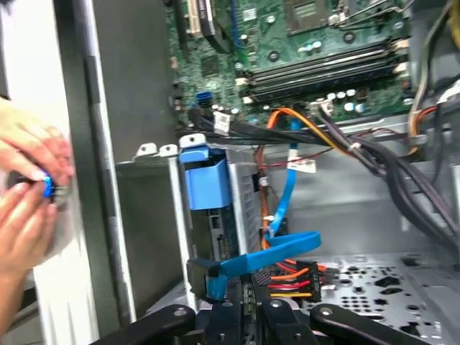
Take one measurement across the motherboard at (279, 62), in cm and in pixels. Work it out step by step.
Actual size: about 24.3 cm
Edges: (171, 62), (407, 62)
Apparent size = 407 - 171 = 236 px
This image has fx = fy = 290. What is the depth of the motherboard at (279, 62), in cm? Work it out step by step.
Distance from the camera = focal length * actual size / apparent size = 290 * 24.3 / 236 = 29.9 cm
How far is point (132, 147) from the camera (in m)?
0.225
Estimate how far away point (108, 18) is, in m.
0.211
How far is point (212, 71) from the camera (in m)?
0.322
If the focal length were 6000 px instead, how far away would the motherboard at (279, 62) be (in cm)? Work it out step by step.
Distance from the camera = focal length * actual size / apparent size = 6000 * 24.3 / 236 = 617.8 cm
